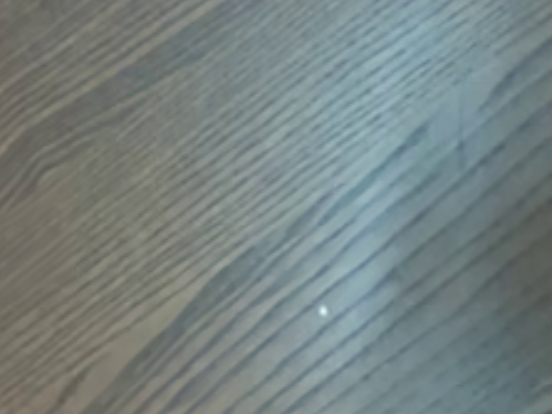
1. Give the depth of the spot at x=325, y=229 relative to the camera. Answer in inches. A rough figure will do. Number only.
14
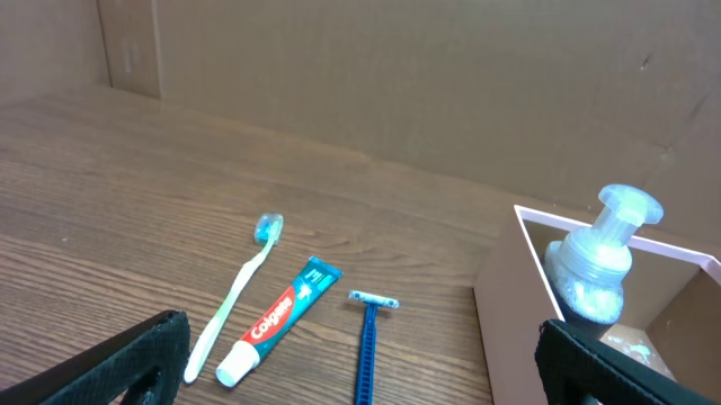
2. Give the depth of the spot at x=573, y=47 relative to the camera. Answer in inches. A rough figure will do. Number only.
20
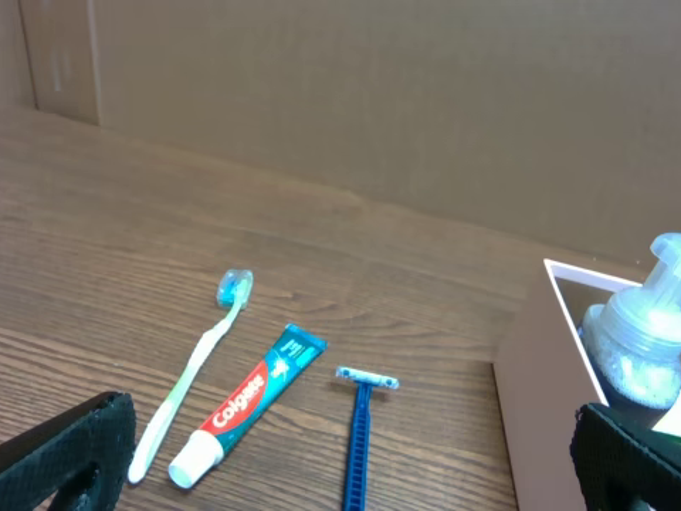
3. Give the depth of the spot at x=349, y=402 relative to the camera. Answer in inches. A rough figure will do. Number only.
12
